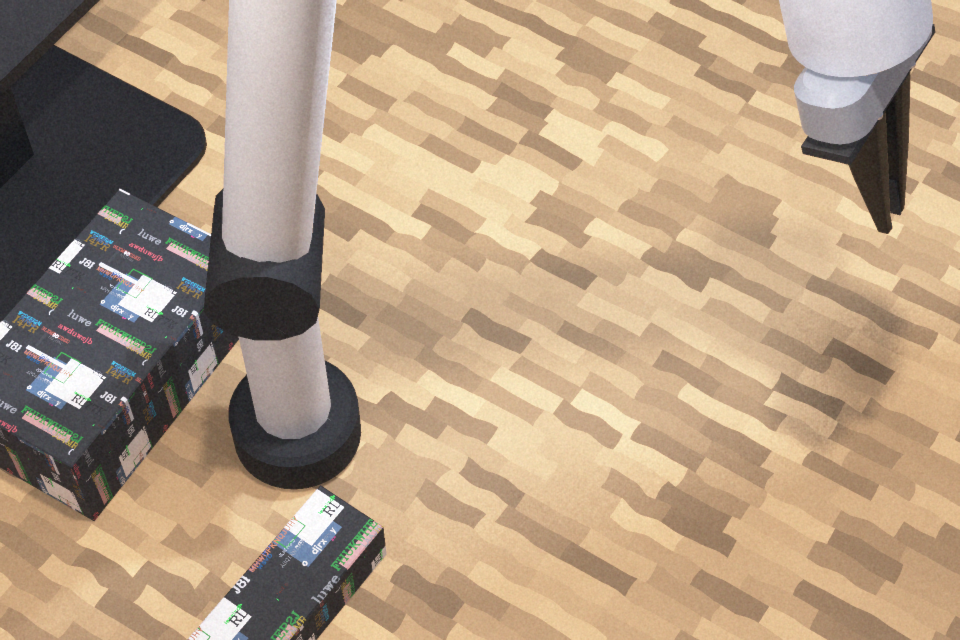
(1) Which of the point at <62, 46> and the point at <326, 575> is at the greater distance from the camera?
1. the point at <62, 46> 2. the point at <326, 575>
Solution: 1
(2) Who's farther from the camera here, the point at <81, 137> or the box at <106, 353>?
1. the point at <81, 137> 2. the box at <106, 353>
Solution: 1
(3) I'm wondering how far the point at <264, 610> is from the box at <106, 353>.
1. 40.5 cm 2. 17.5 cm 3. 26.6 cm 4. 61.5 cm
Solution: 2
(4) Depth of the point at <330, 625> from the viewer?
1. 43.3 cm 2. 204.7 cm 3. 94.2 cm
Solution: 3
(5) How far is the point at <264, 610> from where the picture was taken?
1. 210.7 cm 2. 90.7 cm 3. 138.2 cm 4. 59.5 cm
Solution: 2
